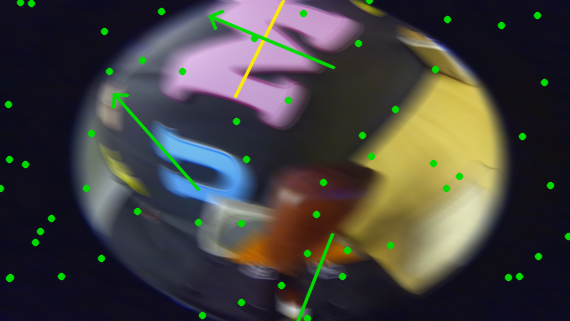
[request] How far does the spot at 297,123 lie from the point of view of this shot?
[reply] 30.5 cm.
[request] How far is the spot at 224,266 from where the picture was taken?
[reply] 6.2 cm.
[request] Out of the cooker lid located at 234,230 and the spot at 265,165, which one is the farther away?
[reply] The spot at 265,165.
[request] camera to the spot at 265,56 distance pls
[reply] 18.5 cm.
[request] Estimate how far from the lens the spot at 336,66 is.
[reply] 21.3 cm.
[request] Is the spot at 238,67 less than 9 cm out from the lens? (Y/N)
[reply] N.
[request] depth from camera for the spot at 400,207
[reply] 26.8 cm.
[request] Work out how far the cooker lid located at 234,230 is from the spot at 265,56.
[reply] 42.8 cm.
